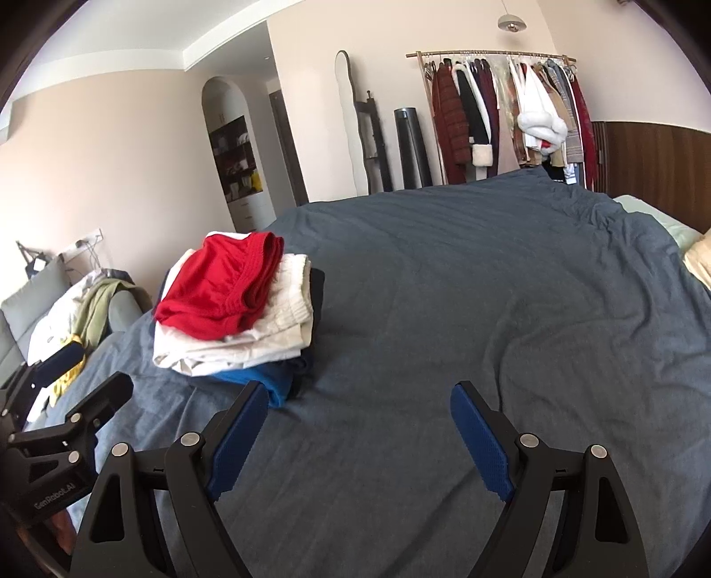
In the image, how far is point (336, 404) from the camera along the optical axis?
0.322 m

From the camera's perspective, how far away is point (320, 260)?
72.8cm

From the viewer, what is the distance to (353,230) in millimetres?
910

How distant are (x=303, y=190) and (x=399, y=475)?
11.705 feet

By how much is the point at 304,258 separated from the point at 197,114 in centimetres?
271.2

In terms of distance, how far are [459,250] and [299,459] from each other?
1.820 ft

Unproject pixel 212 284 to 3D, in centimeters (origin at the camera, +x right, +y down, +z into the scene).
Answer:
(-18.7, -2.7, 30.9)

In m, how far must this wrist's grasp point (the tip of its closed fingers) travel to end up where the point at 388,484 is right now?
0.160

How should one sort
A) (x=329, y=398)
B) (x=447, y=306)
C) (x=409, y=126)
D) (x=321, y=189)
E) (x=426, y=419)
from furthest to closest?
1. (x=321, y=189)
2. (x=409, y=126)
3. (x=447, y=306)
4. (x=329, y=398)
5. (x=426, y=419)

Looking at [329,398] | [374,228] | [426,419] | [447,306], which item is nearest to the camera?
[426,419]

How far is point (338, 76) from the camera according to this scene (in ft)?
4.319

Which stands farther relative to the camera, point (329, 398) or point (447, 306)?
point (447, 306)

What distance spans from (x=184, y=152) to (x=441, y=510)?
8.920 feet

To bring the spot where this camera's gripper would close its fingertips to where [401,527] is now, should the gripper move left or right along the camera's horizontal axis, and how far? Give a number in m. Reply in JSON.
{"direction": "right", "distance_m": 0.033}

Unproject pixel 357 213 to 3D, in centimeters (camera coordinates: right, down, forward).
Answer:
(-1.4, -38.1, 108.7)

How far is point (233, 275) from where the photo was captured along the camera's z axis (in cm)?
31.1

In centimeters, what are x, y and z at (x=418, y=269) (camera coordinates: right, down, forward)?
(12.3, -7.7, 56.9)

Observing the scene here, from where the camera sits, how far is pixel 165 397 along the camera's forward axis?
0.372 metres

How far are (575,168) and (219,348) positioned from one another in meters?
1.656

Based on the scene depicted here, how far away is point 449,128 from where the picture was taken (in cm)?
113.2

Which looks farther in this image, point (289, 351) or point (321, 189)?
point (321, 189)

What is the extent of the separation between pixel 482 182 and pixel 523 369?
1.213m

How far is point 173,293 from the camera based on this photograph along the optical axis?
28.9 cm

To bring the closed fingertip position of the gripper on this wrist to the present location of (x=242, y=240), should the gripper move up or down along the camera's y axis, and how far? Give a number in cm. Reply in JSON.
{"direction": "up", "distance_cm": 12.4}

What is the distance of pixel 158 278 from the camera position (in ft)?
5.406

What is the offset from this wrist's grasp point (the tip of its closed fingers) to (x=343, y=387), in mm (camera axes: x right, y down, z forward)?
(-23, 69, 214)

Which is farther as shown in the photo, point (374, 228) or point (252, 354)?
point (374, 228)
